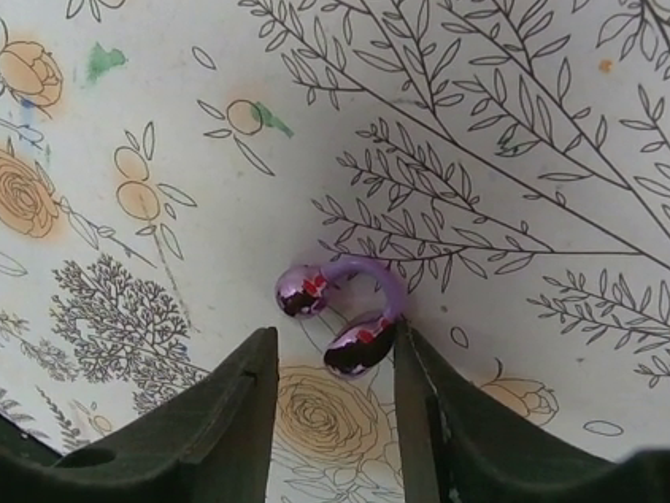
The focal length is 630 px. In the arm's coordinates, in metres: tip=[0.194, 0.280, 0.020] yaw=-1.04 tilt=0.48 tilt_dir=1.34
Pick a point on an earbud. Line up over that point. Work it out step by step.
Earbud: at (364, 341)
Where the gripper would land: (336, 340)
Offset right in the image: about 0.007 m
Offset up in the image: about 0.002 m
Image right, in the arm's axes = (cos(yaw), sin(yaw)) = (cos(-1.04), sin(-1.04)) = (0.506, -0.862)
Image up, in the arm's axes = (-sin(yaw), cos(yaw)) = (0.862, 0.506)
Move = offset right * image right + offset up * image up = 0.007 * (0.506, -0.862) + 0.002 * (0.862, 0.506) = (0.005, -0.005) m
New position = tip + move = (0.194, 0.280) + (0.005, -0.005) = (0.199, 0.275) m
Length of the move = sqrt(0.005^2 + (-0.005)^2) = 0.007 m
Lined up to begin with (within 0.02 m)? 0.007 < 0.02, so yes
